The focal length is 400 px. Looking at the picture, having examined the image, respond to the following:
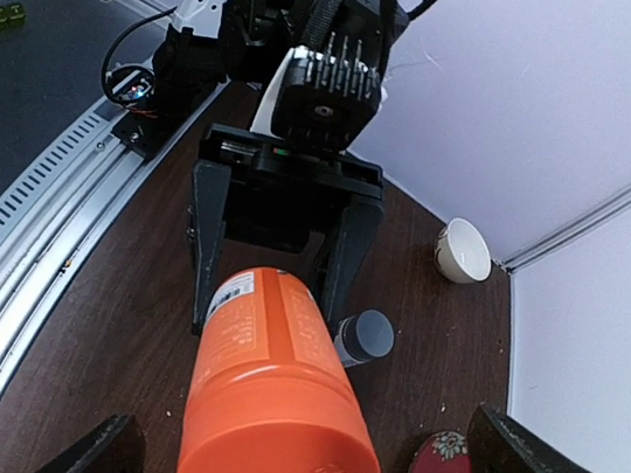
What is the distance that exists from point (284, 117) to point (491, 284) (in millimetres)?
726

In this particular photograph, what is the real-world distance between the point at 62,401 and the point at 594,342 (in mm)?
787

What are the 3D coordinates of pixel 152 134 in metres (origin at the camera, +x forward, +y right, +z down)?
(0.484, -0.216, -0.135)

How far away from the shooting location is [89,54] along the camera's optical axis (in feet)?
1.600

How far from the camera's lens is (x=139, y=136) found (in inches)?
18.55

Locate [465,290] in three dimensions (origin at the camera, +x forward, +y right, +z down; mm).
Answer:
(698, 279, 100)

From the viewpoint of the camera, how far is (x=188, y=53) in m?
0.403

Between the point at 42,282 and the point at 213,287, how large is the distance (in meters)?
0.292

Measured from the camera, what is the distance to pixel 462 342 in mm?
631

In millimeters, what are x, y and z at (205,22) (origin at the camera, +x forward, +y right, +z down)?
(388, -122, -239)

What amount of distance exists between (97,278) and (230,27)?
286mm

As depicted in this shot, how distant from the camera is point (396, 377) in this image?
1.729 feet

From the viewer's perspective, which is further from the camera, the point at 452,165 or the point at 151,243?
the point at 452,165

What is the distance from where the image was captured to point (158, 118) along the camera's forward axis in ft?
1.635

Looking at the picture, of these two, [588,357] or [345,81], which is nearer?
[345,81]

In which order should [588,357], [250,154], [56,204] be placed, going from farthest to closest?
[588,357]
[56,204]
[250,154]

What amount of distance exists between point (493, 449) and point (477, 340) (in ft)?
2.087

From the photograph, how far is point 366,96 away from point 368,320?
307 mm

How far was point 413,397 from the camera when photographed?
526 mm

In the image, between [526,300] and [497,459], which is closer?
[497,459]

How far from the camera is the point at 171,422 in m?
0.353

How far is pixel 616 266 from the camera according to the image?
1.986 feet

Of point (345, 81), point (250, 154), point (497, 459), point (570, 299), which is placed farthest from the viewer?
point (570, 299)
